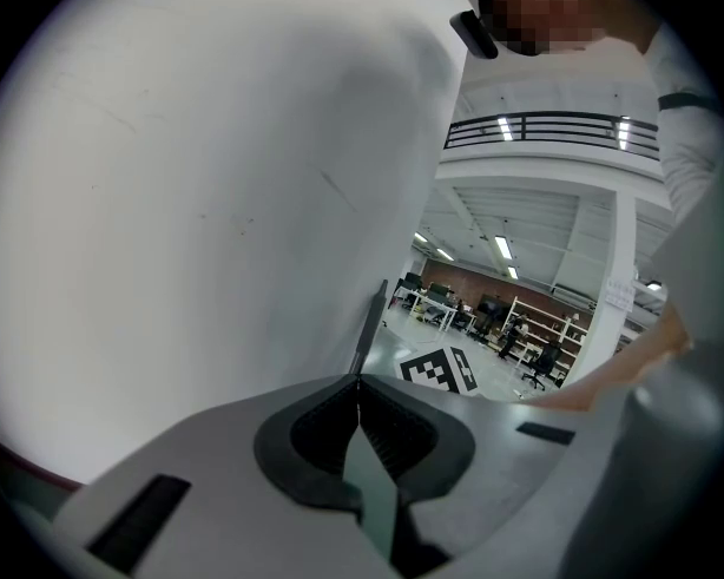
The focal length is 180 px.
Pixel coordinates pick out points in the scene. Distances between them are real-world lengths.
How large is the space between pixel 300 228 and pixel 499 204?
3581mm

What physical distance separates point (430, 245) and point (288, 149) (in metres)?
6.043

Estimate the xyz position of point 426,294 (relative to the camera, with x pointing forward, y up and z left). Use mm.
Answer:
(5496, -151, -2047)

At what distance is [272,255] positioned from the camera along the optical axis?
0.177 m

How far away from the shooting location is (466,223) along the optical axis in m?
3.309

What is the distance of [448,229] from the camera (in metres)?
4.457

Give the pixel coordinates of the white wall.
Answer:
(195, 199)

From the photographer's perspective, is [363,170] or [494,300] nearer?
[363,170]

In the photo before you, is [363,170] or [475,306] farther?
[475,306]

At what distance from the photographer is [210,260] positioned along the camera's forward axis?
13.8 cm

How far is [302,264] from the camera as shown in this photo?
0.203 meters

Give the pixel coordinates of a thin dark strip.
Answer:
(370, 328)

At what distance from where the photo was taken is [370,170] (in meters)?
0.212

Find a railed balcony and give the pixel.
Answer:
[550, 131]

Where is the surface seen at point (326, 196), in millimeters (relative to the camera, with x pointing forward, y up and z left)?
(190, 108, 41)

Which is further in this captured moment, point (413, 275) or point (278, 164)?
point (413, 275)

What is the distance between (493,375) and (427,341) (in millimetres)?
1588

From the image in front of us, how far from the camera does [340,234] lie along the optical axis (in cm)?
22.0

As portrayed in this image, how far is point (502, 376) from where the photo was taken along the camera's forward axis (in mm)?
3058

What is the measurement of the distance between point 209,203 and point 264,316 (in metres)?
0.136
